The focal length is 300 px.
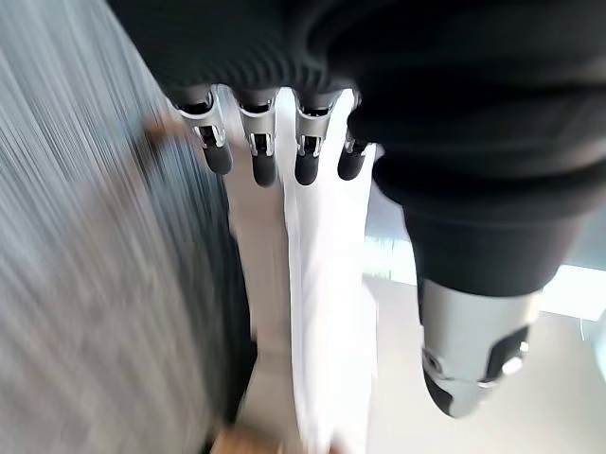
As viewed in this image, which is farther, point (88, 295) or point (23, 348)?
point (88, 295)

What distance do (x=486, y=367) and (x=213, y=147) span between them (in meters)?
0.161

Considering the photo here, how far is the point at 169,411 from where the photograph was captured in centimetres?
111.8

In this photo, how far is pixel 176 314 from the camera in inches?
41.42

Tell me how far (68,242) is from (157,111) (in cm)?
41.9

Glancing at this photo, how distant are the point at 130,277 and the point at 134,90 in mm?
499

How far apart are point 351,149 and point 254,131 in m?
0.050

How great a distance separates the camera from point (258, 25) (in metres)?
0.063

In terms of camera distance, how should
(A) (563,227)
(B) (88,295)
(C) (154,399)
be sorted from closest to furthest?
(A) (563,227)
(B) (88,295)
(C) (154,399)

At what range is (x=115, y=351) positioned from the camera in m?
0.843

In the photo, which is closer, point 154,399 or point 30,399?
point 30,399

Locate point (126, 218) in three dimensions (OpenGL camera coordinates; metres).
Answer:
(-0.491, 0.070, -0.794)

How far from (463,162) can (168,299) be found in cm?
108.3

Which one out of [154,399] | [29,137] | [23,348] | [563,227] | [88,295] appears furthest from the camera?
[154,399]

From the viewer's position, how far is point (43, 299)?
643 millimetres

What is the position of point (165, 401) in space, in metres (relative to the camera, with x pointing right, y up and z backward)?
(-0.530, -0.578, -1.089)

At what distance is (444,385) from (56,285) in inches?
32.46

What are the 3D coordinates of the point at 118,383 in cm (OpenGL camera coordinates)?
(-56.4, -41.2, -87.6)

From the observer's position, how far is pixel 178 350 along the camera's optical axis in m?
1.101

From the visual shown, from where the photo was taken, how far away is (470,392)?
12.6 centimetres

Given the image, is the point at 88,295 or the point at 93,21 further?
the point at 88,295

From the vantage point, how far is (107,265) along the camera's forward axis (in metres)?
0.769

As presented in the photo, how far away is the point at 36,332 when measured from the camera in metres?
0.643
